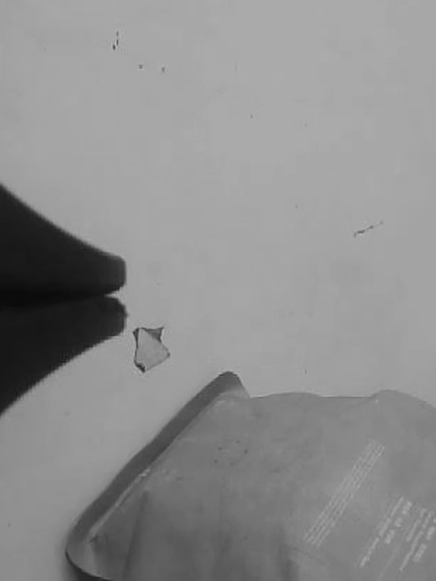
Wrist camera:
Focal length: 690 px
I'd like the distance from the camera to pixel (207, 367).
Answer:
35.2 centimeters.
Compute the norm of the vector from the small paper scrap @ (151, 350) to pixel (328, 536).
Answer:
12.5 centimeters.
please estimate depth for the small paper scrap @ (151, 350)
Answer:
32.4 centimeters.
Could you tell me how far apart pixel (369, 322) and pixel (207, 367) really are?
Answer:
16.6 centimeters.
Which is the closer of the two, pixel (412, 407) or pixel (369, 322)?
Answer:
Pixel (412, 407).
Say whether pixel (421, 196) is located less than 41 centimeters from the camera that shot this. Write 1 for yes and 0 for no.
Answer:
0
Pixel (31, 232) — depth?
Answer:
8.7 centimeters.
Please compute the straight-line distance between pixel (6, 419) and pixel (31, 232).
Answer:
19.8 centimeters.
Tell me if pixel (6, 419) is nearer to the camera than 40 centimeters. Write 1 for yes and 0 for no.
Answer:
1
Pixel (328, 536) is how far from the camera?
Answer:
23.7 centimeters.
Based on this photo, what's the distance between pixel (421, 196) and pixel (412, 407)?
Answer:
29.6 centimeters.
